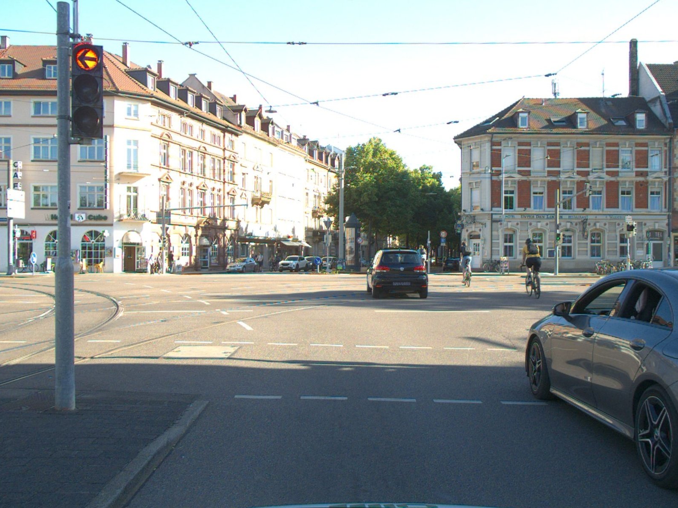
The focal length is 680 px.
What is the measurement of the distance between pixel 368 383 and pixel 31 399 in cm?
349

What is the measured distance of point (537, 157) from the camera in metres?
57.9

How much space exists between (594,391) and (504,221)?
53.3 m

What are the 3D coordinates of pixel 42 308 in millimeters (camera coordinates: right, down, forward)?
(-7453, 1314, 17288)

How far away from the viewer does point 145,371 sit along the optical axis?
26.3ft

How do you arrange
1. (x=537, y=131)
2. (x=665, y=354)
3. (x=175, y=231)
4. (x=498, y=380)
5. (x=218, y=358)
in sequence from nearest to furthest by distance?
(x=665, y=354) → (x=498, y=380) → (x=218, y=358) → (x=537, y=131) → (x=175, y=231)

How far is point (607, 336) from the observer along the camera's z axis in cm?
570

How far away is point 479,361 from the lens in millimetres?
9493

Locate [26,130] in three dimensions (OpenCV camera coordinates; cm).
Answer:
(-2603, -985, 5737)

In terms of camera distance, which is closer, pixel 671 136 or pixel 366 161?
pixel 671 136

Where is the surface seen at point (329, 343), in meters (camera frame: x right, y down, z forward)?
(-0.15, 1.36, 10.82)

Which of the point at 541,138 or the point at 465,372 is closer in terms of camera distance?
the point at 465,372

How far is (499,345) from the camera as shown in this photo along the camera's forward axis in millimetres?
11073

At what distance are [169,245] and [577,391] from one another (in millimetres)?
59130

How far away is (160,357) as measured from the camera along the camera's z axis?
9.31 meters

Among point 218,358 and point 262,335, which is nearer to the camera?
point 218,358

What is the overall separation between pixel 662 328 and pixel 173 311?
42.3ft

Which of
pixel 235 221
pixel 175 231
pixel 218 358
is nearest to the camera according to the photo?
pixel 218 358

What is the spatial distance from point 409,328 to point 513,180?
155 ft

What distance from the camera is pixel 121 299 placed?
20.6 metres

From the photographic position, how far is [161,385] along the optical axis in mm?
7412

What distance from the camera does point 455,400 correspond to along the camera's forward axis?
7043mm

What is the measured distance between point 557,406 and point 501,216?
52.1m
